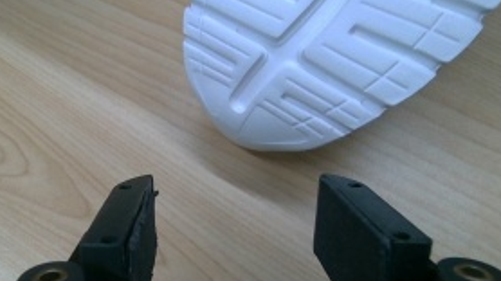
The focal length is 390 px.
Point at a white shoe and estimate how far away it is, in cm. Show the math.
Pixel: (321, 36)
Endpoints: (184, 55), (456, 55)
Size in the image = 456 - 184 = 272 px
True size ≈ 9.1 cm
Distance = focal length × true size / size in the image = 390 × 9.1 / 272 = 13.0 cm
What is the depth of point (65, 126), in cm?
18.4
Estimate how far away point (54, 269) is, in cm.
6.9
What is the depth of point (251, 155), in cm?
17.5
